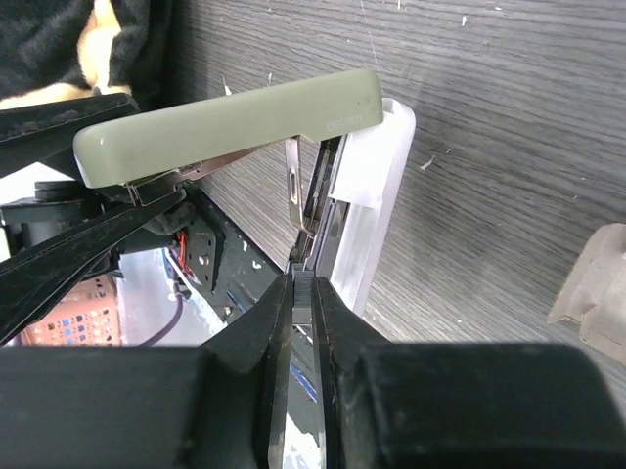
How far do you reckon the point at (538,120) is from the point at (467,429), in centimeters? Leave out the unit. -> 13.7
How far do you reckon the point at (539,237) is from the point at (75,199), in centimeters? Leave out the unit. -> 33.6
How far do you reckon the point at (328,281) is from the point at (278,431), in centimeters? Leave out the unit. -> 5.8
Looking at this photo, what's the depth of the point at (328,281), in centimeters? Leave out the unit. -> 13.6
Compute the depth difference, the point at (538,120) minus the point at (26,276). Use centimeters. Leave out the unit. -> 3.8
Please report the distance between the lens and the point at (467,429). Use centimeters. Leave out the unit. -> 3.0
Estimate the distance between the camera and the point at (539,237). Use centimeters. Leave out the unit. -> 14.0
